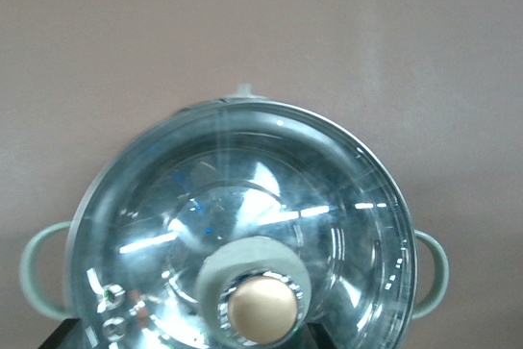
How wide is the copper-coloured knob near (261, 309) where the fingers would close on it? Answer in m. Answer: About 0.04 m across.
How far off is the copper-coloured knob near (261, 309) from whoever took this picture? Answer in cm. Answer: Roughly 19 cm.
